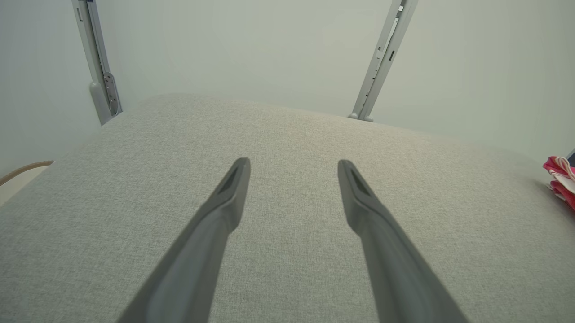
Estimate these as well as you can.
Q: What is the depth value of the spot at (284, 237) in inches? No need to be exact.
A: 9
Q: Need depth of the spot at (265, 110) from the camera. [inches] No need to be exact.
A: 19
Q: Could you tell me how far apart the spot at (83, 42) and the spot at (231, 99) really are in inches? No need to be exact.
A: 22
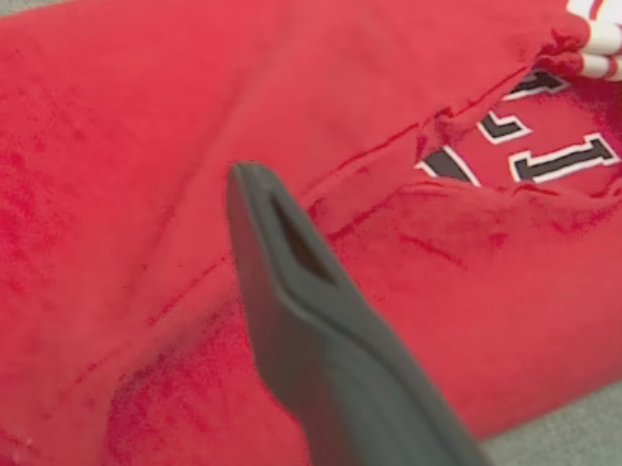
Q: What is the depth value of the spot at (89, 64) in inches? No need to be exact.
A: 7
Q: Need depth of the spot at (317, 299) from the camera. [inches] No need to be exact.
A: 3
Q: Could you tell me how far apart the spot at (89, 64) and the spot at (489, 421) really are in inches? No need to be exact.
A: 5
